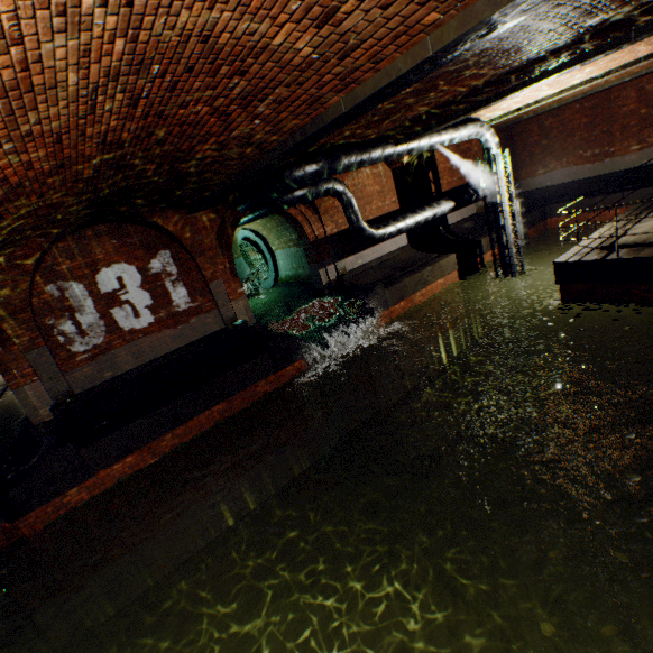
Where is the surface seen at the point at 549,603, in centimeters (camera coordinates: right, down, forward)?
(452, 561, 727)

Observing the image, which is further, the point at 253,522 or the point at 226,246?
the point at 226,246

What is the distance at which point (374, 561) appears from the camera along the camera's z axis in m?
9.19

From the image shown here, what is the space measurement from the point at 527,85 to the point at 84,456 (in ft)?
39.8

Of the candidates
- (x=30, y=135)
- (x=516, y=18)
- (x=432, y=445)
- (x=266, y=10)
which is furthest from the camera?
(x=432, y=445)

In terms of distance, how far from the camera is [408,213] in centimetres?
1320

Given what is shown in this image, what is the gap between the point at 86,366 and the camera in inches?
394

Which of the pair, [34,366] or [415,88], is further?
[34,366]

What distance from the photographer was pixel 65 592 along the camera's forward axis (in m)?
8.43

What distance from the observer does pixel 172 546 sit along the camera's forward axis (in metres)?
9.56

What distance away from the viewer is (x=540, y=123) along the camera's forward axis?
775 inches

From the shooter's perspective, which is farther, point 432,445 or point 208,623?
point 432,445

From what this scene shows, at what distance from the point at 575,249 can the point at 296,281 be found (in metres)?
11.1

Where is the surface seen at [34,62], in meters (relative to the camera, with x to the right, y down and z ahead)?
(-1.88, -1.70, 2.31)

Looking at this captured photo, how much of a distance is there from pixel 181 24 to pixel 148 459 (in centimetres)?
922

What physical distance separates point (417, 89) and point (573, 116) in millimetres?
17585

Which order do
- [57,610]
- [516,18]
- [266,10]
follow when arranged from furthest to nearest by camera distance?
[57,610] > [516,18] > [266,10]

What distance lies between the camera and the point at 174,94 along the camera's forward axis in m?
3.46

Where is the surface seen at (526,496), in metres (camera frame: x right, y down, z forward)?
(5.44, 4.61, 9.74)

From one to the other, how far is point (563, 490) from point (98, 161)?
1230cm

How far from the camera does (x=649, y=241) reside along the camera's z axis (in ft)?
30.3

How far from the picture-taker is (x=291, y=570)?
945 centimetres

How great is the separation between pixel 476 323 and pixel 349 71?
48.6 feet
